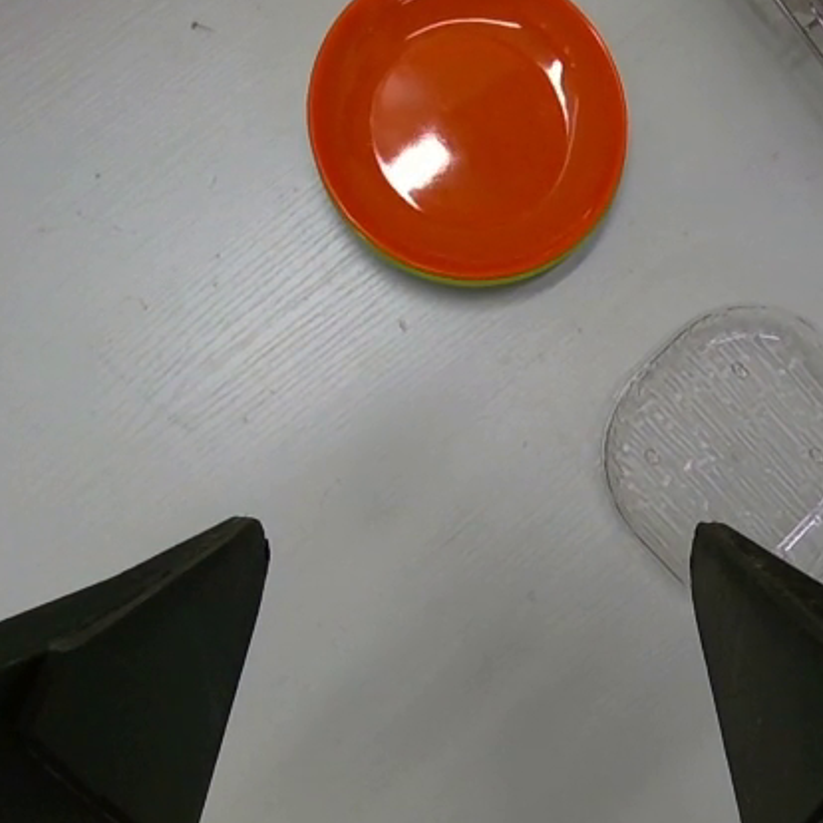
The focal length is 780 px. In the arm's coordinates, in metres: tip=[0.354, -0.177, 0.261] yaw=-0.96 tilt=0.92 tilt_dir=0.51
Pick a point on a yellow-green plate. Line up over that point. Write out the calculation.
Yellow-green plate: at (478, 279)
Spot straight below the gripper: (434, 498)
Offset right in the image ~ 0.020 m
Offset up in the image ~ 0.105 m
Image right, in the arm's axes = (cos(yaw), sin(yaw)) = (cos(-0.96), sin(-0.96)) = (0.574, -0.819)
Image up, in the arm's axes = (-sin(yaw), cos(yaw)) = (0.819, 0.574)
Move = offset right * image right + offset up * image up = 0.020 * (0.574, -0.819) + 0.105 * (0.819, 0.574) = (0.097, 0.044) m
Goal = tip + move = (0.354, -0.177) + (0.097, 0.044) = (0.451, -0.133) m
Distance to move = sqrt(0.097**2 + 0.044**2) = 0.107 m
Lined up already (within 0.02 m)? 0.107 >= 0.02, so no
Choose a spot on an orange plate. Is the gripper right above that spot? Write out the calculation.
Orange plate: at (470, 122)
Spot straight below the gripper: (434, 498)
Offset right in the image ~ 0.016 m
Offset up in the image ~ 0.185 m
Image right, in the arm's axes = (cos(yaw), sin(yaw)) = (cos(-0.96), sin(-0.96)) = (0.574, -0.819)
Image up, in the arm's axes = (-sin(yaw), cos(yaw)) = (0.819, 0.574)
Move = offset right * image right + offset up * image up = 0.016 * (0.574, -0.819) + 0.185 * (0.819, 0.574) = (0.161, 0.093) m
Goal = tip + move = (0.354, -0.177) + (0.161, 0.093) = (0.515, -0.084) m
Distance to move = sqrt(0.161**2 + 0.093**2) = 0.186 m
Lined up (within 0.02 m)? 0.186 >= 0.02, so no
